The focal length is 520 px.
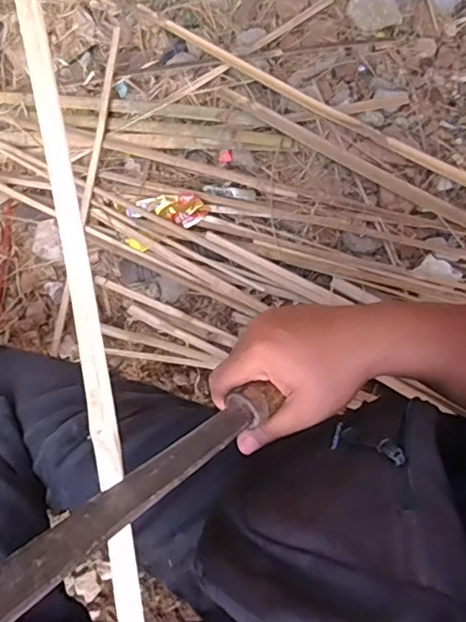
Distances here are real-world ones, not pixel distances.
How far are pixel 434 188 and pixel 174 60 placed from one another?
54.6 centimetres

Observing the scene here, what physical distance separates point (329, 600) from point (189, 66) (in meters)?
0.91

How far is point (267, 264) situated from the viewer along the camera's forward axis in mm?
862

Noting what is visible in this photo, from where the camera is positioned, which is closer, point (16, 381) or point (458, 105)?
point (16, 381)

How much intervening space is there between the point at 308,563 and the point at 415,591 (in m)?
0.06

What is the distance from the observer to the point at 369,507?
32.5 cm

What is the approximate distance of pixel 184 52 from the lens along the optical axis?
3.154 ft

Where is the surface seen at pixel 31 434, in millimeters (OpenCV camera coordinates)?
(-228, 135, 623)

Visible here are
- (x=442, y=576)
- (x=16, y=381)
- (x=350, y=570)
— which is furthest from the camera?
(x=16, y=381)

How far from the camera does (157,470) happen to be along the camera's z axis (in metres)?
0.34

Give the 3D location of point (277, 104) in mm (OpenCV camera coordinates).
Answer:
(84, -390, 934)

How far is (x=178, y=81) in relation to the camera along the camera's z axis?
95.1 centimetres

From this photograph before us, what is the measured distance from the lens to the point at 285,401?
394 millimetres

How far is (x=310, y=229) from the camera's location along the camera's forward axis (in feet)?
2.88

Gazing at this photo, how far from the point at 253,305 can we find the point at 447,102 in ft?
1.77

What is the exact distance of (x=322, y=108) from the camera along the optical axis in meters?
0.90

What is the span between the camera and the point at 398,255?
33.99 inches

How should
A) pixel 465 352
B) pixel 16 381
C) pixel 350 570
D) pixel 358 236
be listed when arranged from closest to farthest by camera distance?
pixel 350 570 < pixel 465 352 < pixel 16 381 < pixel 358 236

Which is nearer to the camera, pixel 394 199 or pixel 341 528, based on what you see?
pixel 341 528

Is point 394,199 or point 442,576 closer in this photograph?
point 442,576

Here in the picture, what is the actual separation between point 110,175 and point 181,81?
0.757 feet

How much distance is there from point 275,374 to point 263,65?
0.76m

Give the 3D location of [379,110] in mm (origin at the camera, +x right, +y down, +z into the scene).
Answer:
(273, -373, 923)
